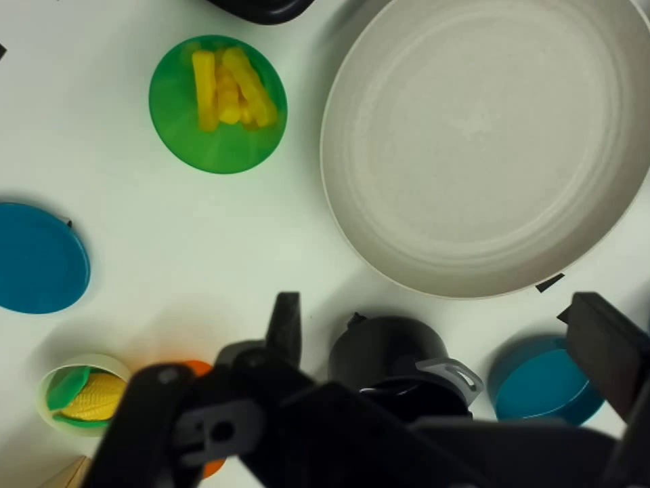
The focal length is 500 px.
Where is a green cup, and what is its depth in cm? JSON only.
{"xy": [223, 151], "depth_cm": 31.1}
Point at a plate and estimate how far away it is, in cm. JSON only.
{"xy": [494, 124], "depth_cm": 37.7}
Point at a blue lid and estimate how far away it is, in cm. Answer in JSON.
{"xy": [19, 253], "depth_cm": 39.0}
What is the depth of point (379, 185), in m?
0.388
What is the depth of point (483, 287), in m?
0.404
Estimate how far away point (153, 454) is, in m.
0.086
